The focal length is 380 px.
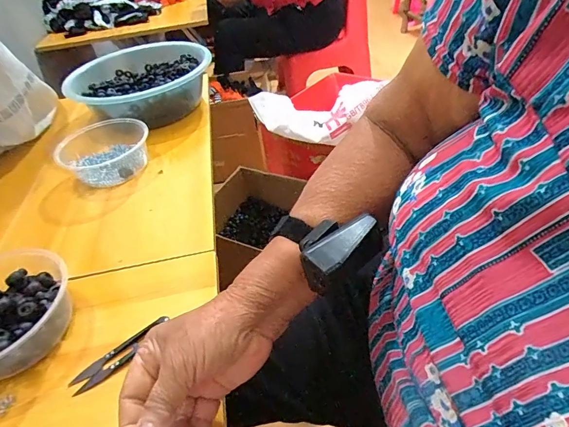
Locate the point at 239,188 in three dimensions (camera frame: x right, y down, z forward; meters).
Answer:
(-0.123, -0.068, 1.024)

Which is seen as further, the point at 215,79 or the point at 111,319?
the point at 215,79

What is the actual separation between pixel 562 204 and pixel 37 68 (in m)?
1.64

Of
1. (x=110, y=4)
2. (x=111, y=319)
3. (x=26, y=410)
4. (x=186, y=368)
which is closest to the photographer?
(x=186, y=368)

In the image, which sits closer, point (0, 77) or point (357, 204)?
point (357, 204)

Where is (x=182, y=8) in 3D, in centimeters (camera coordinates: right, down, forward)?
(-38.2, -76.6, 140.8)

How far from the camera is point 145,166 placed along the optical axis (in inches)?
24.54

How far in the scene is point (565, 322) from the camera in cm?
15.6

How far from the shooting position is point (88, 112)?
2.548ft

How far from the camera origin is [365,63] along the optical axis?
1.76 meters

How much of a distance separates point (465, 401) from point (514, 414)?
31 mm

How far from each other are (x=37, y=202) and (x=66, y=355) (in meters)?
0.30

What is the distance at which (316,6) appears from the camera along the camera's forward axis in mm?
1461

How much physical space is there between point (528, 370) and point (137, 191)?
54.0 cm

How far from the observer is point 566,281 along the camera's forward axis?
0.514 ft

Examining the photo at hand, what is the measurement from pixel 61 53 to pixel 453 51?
1.47 meters

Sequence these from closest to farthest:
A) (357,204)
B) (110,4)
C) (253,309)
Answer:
(253,309)
(357,204)
(110,4)

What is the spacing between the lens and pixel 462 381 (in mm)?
200

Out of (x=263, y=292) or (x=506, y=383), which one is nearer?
(x=506, y=383)

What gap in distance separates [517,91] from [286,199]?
0.91m

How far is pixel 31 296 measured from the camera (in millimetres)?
391

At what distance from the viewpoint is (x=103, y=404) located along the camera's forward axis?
0.34m

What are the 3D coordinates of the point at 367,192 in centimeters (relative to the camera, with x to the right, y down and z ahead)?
(6.8, -1.7, 30.9)
